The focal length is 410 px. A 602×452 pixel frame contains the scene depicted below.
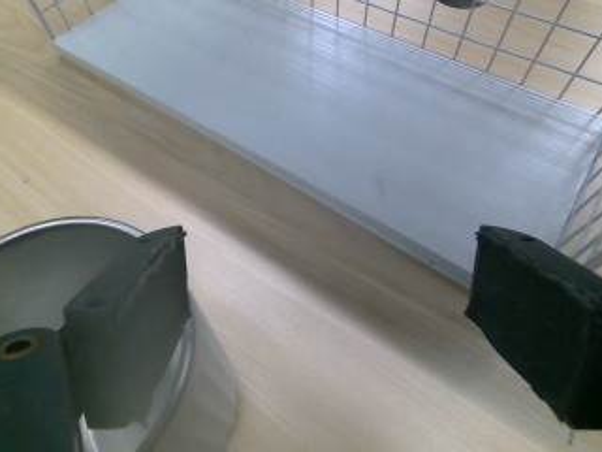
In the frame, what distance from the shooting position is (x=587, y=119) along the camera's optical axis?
0.27 meters

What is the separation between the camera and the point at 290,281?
22.8 centimetres

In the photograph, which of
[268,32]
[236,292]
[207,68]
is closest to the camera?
[236,292]

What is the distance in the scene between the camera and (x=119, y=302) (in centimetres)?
6.6

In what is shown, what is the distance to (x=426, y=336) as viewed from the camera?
0.21 m

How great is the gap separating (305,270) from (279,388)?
6.5 cm

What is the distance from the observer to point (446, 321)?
21.4 cm

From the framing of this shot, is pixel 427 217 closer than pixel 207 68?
Yes

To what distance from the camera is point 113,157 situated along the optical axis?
0.28m

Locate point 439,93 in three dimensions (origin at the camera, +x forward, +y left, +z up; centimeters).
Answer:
(28.2, -9.5, 9.1)

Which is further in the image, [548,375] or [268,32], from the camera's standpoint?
[268,32]

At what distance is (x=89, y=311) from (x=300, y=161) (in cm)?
20.1

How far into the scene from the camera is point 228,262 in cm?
23.5

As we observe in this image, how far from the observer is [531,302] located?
8.1 centimetres

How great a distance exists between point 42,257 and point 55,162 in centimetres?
17.2

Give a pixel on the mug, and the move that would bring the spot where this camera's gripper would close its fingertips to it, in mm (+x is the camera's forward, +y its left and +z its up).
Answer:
(10,311), offset (25, 107, -21)

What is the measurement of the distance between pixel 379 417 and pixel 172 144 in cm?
21.6

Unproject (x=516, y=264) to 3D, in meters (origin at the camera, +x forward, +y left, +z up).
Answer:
(0.085, -0.044, -0.008)
